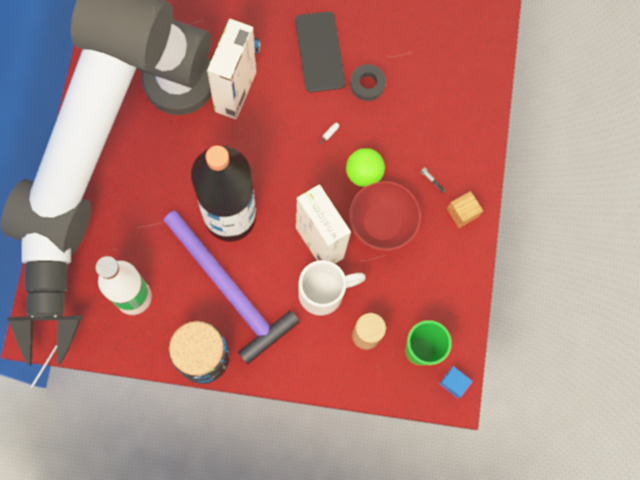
The camera sees point [45, 280] at a depth of 138 cm.
In this image, the depth of the bowl located at [385, 215] is roughly 155 cm.
The z-distance from the camera to point [598, 234] is 223 cm.
